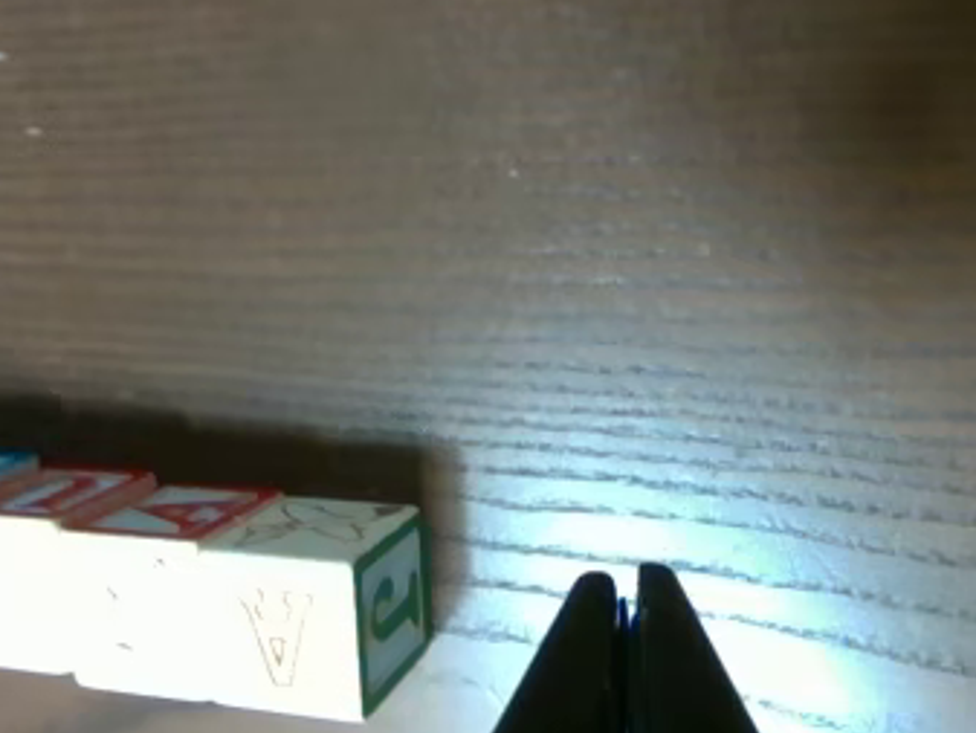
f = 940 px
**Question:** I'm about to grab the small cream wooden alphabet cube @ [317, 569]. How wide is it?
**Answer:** 40 mm

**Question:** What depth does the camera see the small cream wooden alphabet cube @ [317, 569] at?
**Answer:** 158 mm

